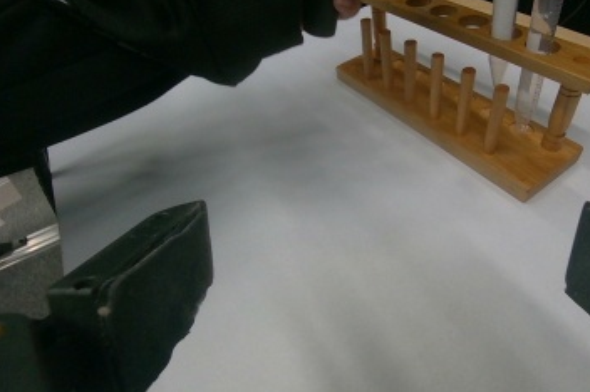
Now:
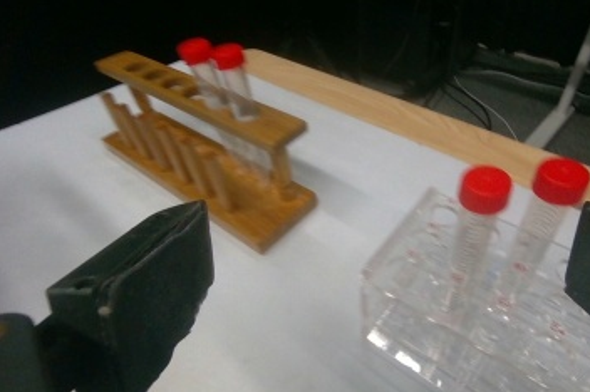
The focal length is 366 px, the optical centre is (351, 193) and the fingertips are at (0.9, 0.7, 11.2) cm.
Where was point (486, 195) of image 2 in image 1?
out of view
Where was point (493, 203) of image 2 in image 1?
out of view
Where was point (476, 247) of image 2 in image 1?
out of view
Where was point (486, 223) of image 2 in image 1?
out of view
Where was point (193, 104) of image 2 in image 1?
[474, 34]
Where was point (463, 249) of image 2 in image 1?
out of view
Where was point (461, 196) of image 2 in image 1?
out of view
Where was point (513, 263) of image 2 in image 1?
out of view
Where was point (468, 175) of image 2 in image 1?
out of view
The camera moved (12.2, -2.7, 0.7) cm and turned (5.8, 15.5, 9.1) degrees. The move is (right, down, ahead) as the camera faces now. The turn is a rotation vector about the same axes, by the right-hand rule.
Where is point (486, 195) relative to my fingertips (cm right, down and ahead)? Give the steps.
In image 1: out of view, so can't triangulate
Estimated depth ≈ 14.4 cm
Right of the camera = (x - centre x) × depth / focal length = (486 - 351) × 14.4 / 366 = 5.3 cm
Down from the camera = (y - centre y) × depth / focal length = (195 - 193) × 14.4 / 366 = 0.1 cm
From the fingertips = (right, down, depth) - fingertips = (5.3, 0.1, 14.4) - (0.9, 0.7, 11.2) = (4.4, -0.6, 3.2) cm
Would the fingertips close on that exact spot? no
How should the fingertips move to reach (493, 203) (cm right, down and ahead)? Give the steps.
In image 1: out of view, so can't triangulate
Estimated depth ≈ 14.5 cm
Right of the camera = (x - centre x) × depth / focal length = (493 - 351) × 14.5 / 366 = 5.6 cm
Down from the camera = (y - centre y) × depth / focal length = (203 - 193) × 14.5 / 366 = 0.4 cm
From the fingertips = (right, down, depth) - fingertips = (5.6, 0.4, 14.5) - (0.9, 0.7, 11.2) = (4.7, -0.3, 3.3) cm
Would the fingertips close on that exact spot? no
